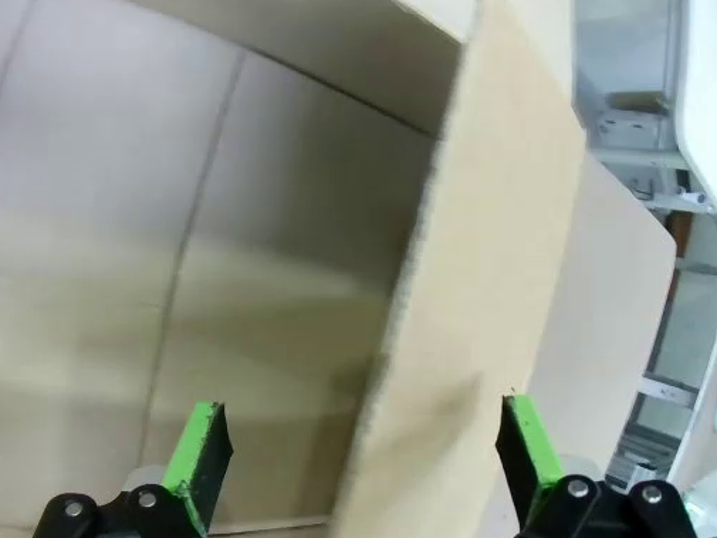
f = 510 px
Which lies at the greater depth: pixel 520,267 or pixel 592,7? Pixel 592,7
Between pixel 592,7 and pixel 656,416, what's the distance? 1766 mm
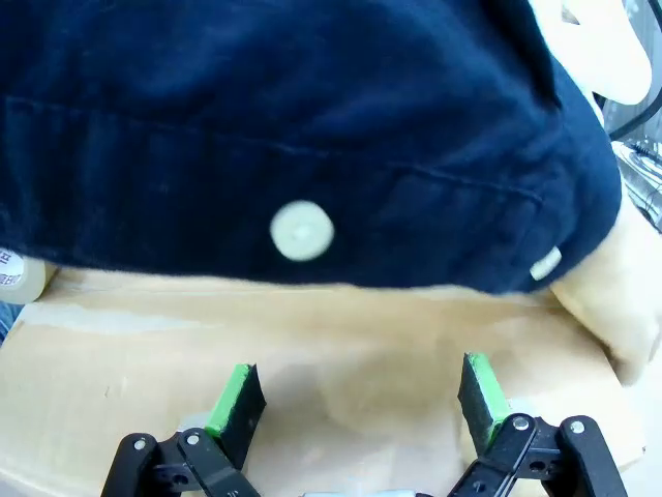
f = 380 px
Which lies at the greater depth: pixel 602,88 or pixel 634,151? Pixel 634,151
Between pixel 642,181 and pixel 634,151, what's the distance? 130 mm
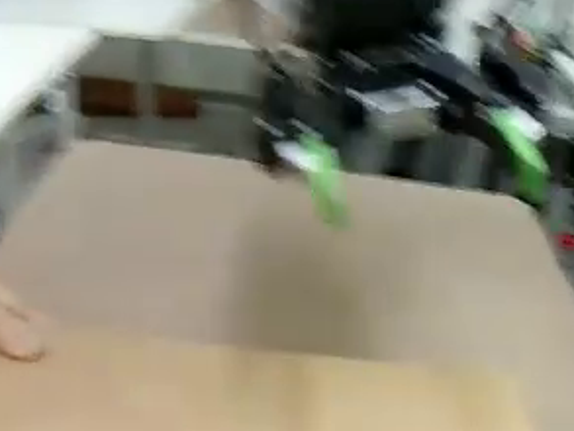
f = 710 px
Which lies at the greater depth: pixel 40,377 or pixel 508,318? Pixel 508,318
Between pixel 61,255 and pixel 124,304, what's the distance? 100 mm
